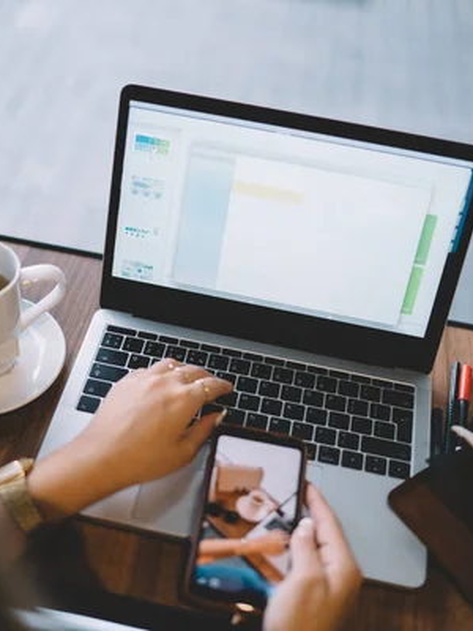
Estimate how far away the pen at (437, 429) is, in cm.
92.5
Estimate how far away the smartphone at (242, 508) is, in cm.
78.8
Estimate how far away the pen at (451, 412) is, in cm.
93.9
